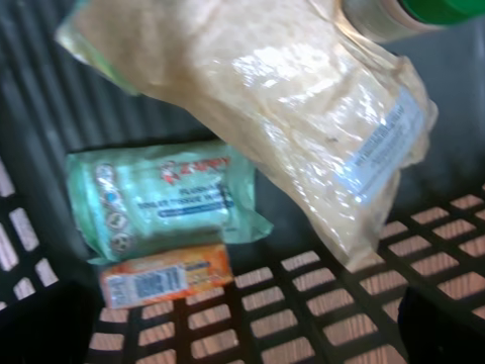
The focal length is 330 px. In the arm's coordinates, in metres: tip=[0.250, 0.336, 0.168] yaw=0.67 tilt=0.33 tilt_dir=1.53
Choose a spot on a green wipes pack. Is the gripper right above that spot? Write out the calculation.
Green wipes pack: pixel (164, 196)
Where the gripper would land: (200, 194)
Error right in the picture: about -0.023 m
Error up in the picture: about -0.001 m
Picture right, in the arm's axes = (cos(yaw), sin(yaw)) = (cos(0.67), sin(0.67)) = (0.784, 0.621)
Picture up, in the arm's axes = (-sin(yaw), cos(yaw)) = (-0.621, 0.784)
Move = error right * picture right + error up * picture up = -0.023 * (0.784, 0.621) + (-0.001) * (-0.621, 0.784) = (-0.017, -0.015) m
Goal = tip + move = (0.250, 0.336) + (-0.017, -0.015) = (0.233, 0.321) m
Distance to move = sqrt((-0.017)^2 + (-0.015)^2) = 0.023 m
Lined up (within 0.02 m)? 0.023 >= 0.02, so no
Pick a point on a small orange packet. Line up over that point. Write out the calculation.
Small orange packet: pixel (168, 276)
Where the gripper would land: (200, 194)
Error right in the picture: about -0.023 m
Error up in the picture: about -0.042 m
Picture right, in the arm's axes = (cos(yaw), sin(yaw)) = (cos(0.67), sin(0.67)) = (0.784, 0.621)
Picture up, in the arm's axes = (-sin(yaw), cos(yaw)) = (-0.621, 0.784)
Move = error right * picture right + error up * picture up = -0.023 * (0.784, 0.621) + (-0.042) * (-0.621, 0.784) = (0.008, -0.047) m
Goal = tip + move = (0.250, 0.336) + (0.008, -0.047) = (0.258, 0.289) m
Distance to move = sqrt(0.008^2 + (-0.047)^2) = 0.048 m
Lined up before moving (within 0.02 m)? 0.048 >= 0.02, so no
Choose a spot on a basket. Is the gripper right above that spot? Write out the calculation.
Basket: pixel (17, 106)
Where the gripper would land: (200, 194)
Error right in the picture: about -0.110 m
Error up in the picture: about 0.056 m
Picture right, in the arm's axes = (cos(yaw), sin(yaw)) = (cos(0.67), sin(0.67)) = (0.784, 0.621)
Picture up, in the arm's axes = (-sin(yaw), cos(yaw)) = (-0.621, 0.784)
Move = error right * picture right + error up * picture up = -0.110 * (0.784, 0.621) + 0.056 * (-0.621, 0.784) = (-0.121, -0.024) m
Goal = tip + move = (0.250, 0.336) + (-0.121, -0.024) = (0.129, 0.312) m
Distance to move = sqrt((-0.121)^2 + (-0.024)^2) = 0.123 m
Lined up (within 0.02 m)? 0.123 >= 0.02, so no
